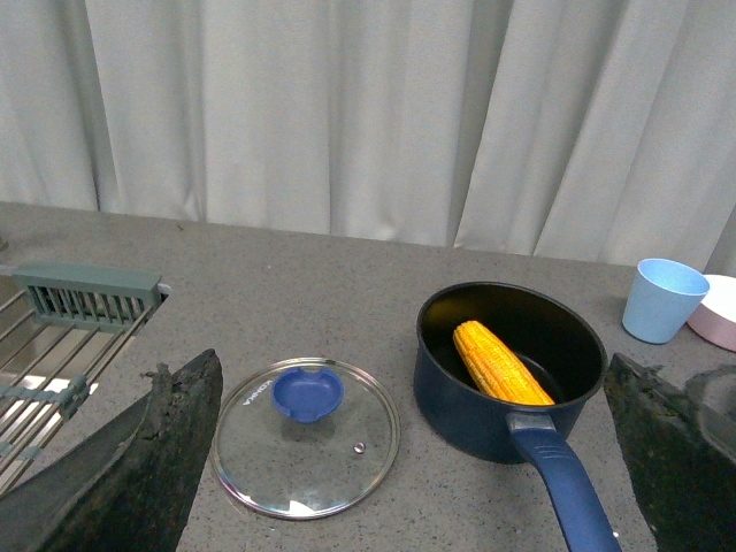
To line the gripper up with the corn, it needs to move 4.3 in right.
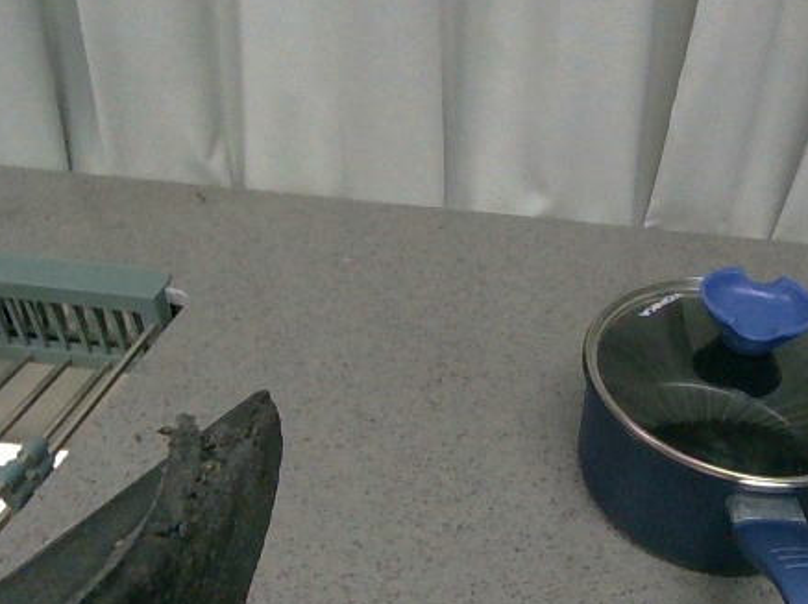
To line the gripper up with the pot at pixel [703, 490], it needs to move 3.3 in right.
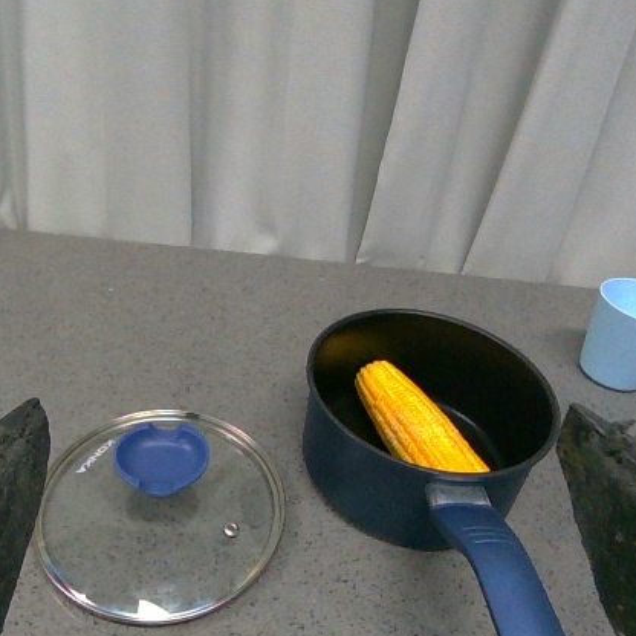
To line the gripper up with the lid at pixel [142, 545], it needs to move 2.9 in left.
